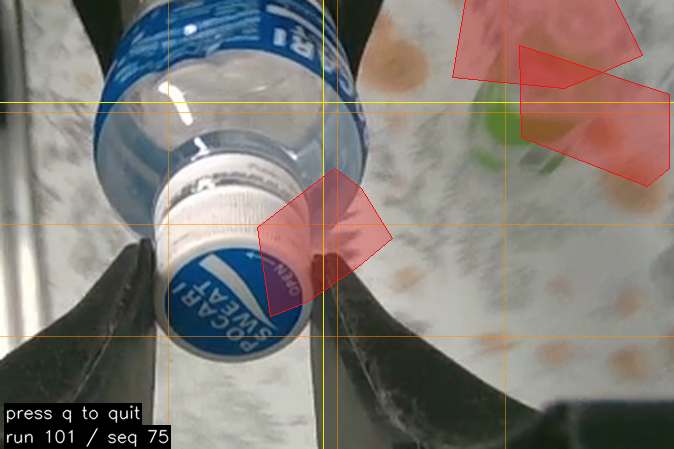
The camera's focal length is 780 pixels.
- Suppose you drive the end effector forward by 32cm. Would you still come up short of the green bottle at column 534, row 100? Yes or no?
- no
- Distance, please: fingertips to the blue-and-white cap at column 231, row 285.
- 2.7cm
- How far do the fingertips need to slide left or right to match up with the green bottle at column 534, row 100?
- 15.3cm to the right
